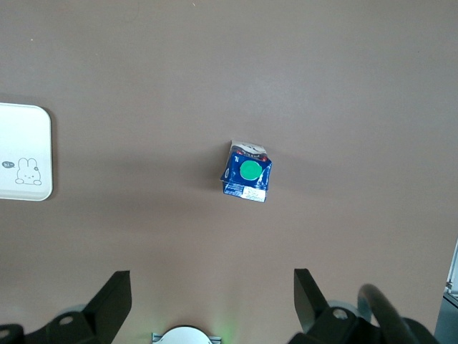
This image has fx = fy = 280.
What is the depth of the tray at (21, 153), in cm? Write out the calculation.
True size ≈ 21.9 cm
Opposite edges: (26, 104), (26, 200)
Size in the image = 200 - 104 = 96 px
Distance = focal length · true size / size in the image = 280 · 21.9 / 96 = 63.9 cm
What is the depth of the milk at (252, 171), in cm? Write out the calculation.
True size ≈ 7.4 cm
Opposite edges: (226, 166), (269, 175)
Size in the image = √((269 - 226)² + (175 - 166)²) = 44 px
Distance = focal length · true size / size in the image = 280 · 7.4 / 44 = 47.1 cm
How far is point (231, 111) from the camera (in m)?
0.627
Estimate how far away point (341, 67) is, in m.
0.615
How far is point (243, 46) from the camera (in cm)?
60.3
